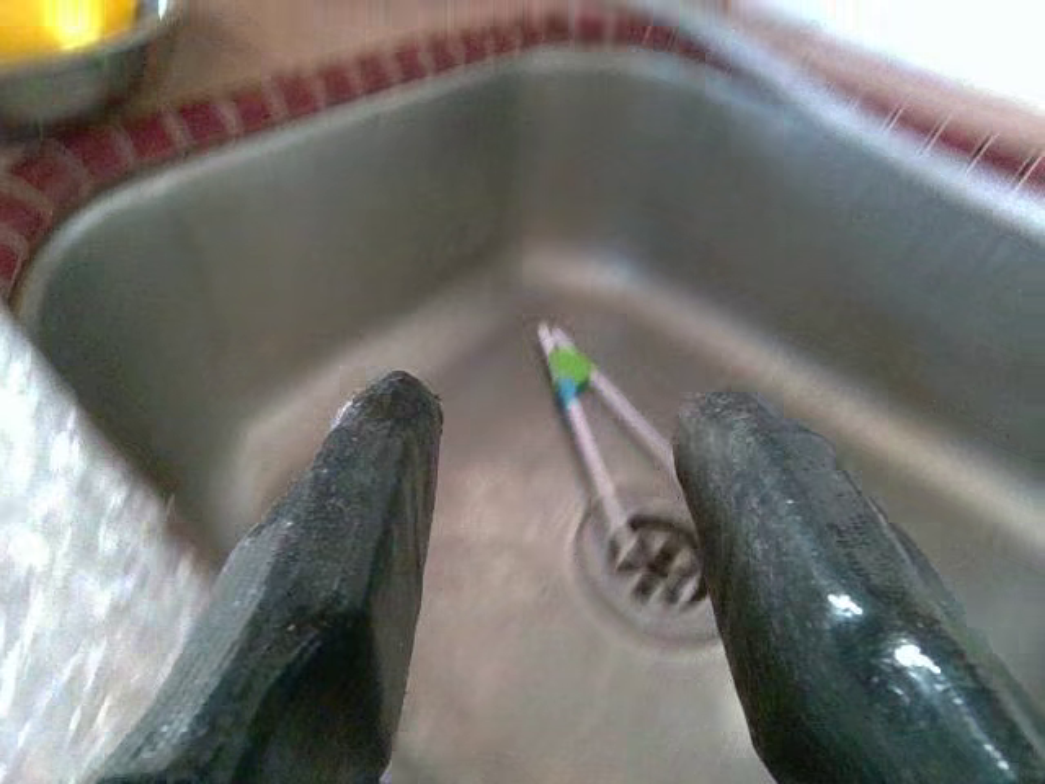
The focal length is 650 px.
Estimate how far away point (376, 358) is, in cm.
35.9
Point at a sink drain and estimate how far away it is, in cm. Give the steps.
Pixel: (650, 587)
Edge pixels: (626, 496), (655, 638)
Span in pixels = √((655 − 626)² + (638 − 496)²) = 145 px
Physical span ≈ 7.0 cm
Depth = focal length × physical span / span in pixels = 650 × 7.0 / 145 = 31.4 cm
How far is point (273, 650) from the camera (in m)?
0.055
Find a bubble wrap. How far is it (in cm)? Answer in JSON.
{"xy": [100, 592], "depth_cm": 8.7}
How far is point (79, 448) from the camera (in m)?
0.107
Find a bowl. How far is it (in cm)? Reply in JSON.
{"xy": [49, 90], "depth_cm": 19.1}
